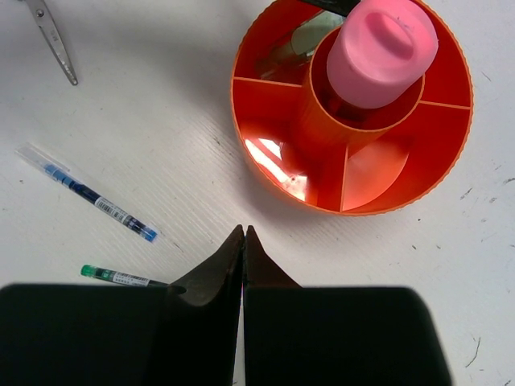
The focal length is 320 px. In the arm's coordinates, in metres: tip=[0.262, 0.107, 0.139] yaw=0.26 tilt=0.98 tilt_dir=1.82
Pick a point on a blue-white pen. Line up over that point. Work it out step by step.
Blue-white pen: pixel (30, 153)
Spot straight below the gripper: (248, 230)
Offset right in the image ≈ -0.194 m
Offset up in the image ≈ 0.068 m
Image right, in the arm's axes = (cos(yaw), sin(yaw)) = (cos(0.26), sin(0.26)) = (0.966, 0.257)
Image up, in the arm's axes = (-sin(yaw), cos(yaw)) = (-0.257, 0.966)
Move = offset right * image right + offset up * image up = -0.194 * (0.966, 0.257) + 0.068 * (-0.257, 0.966) = (-0.205, 0.016) m
New position = tip + move = (0.262, 0.107) + (-0.205, 0.016) = (0.057, 0.123) m
Length of the move = sqrt((-0.205)^2 + 0.016^2) = 0.206 m
Lined up already (within 0.02 m)? 0.206 >= 0.02, so no
